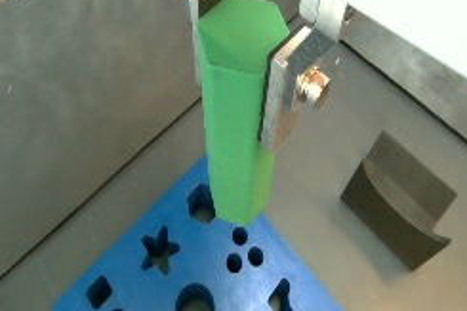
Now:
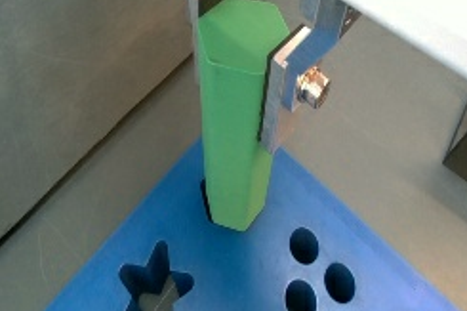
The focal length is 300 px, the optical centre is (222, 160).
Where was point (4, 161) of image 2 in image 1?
[73, 171]
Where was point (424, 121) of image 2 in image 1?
[333, 170]
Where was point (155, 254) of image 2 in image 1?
[160, 232]
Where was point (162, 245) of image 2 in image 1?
[164, 227]
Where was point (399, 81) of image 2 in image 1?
[323, 141]
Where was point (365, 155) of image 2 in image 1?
[292, 188]
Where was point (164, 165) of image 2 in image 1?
[167, 181]
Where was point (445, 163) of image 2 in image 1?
[341, 197]
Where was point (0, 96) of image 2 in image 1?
[75, 133]
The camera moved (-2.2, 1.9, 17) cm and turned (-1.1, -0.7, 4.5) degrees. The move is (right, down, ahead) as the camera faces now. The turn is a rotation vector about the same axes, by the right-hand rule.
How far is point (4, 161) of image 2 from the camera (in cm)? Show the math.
In image 1: (73, 171)
Lens distortion: small
With the camera's turn undone = (73, 171) rotated by (1.1, 0.7, -4.5) degrees = (79, 177)
Disparity in x = 79 − 4 = 75 px
Pixels from centre = 79 − 222 = -143 px
Depth = (focal length × move right − pixels from centre × move ahead) ÷ disparity = (300 × (-2.2) − (-143) × 17) ÷ 75 = (-660 − (-2431)) ÷ 75 = 1771 ÷ 75 = 23.6 cm
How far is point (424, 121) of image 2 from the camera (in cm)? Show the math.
In image 1: (333, 170)
Lens distortion: small, but non-square pixels can throw off triangulation
Depth by eye ≈ 29.7 cm
